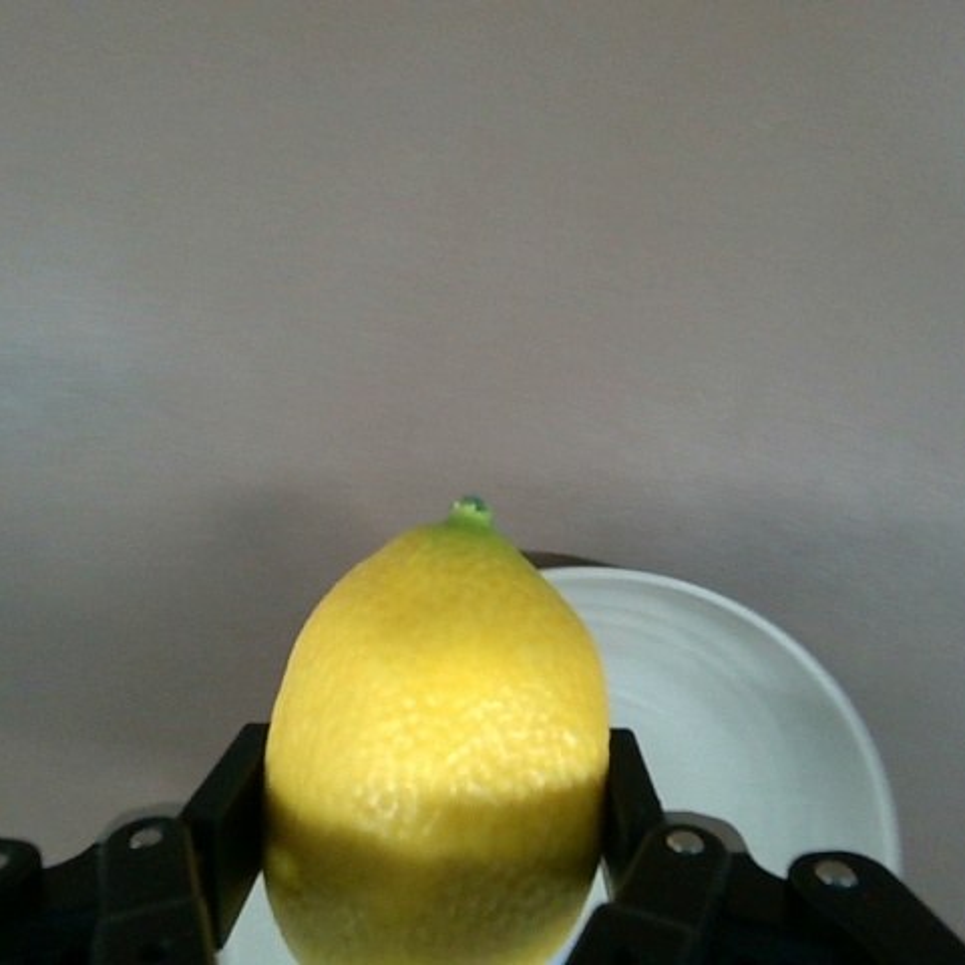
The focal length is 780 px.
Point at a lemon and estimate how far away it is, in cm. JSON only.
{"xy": [437, 744], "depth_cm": 11.4}
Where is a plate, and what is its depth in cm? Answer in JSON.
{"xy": [754, 742], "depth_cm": 23.3}
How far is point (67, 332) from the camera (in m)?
0.217
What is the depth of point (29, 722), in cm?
22.0
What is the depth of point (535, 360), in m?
0.234
